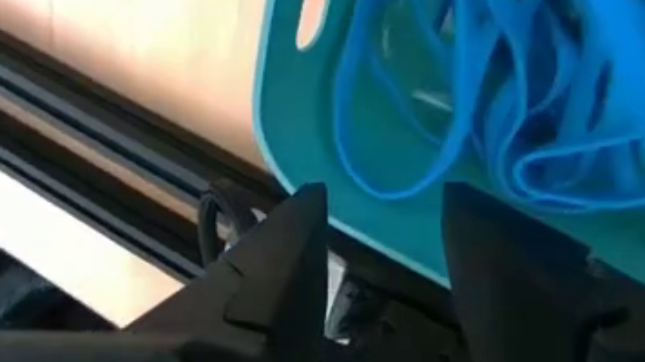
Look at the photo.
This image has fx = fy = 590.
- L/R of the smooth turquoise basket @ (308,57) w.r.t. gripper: left
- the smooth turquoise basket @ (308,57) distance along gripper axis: 0.054 m
